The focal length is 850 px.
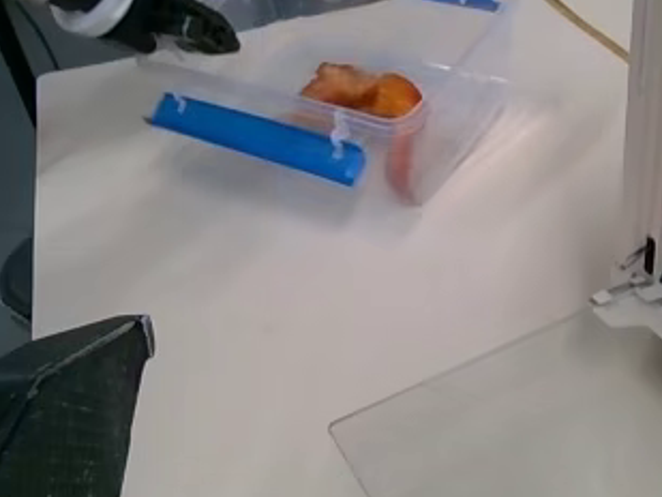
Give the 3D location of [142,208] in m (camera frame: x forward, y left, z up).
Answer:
(0.492, 0.106, 0.022)

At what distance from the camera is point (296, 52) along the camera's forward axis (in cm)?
61.1

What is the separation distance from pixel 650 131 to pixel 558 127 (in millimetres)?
216

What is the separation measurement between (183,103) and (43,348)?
0.422 m

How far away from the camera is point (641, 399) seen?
339 mm

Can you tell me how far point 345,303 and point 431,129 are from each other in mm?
118

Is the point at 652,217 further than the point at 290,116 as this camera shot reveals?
No

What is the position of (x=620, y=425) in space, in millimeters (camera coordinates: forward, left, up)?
(330, -117, -71)

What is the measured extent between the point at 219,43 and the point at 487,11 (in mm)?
186

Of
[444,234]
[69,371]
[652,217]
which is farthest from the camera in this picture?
[444,234]

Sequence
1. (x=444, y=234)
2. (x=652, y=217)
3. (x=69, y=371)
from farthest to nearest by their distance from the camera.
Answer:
(x=444, y=234) > (x=652, y=217) > (x=69, y=371)

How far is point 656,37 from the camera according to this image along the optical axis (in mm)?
277

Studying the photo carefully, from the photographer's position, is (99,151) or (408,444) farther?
(99,151)

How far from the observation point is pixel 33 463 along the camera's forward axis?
74 millimetres

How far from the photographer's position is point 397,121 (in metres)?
0.439

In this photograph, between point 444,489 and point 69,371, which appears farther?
point 444,489

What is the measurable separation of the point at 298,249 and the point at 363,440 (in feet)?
0.447

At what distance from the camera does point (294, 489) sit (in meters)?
0.333

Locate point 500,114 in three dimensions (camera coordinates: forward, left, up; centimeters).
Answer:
(52.4, -10.6, 8.4)

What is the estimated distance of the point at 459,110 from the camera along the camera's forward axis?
0.493m

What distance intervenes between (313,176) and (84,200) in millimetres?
132

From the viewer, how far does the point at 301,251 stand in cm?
45.4

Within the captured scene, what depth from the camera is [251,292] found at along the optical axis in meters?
0.431
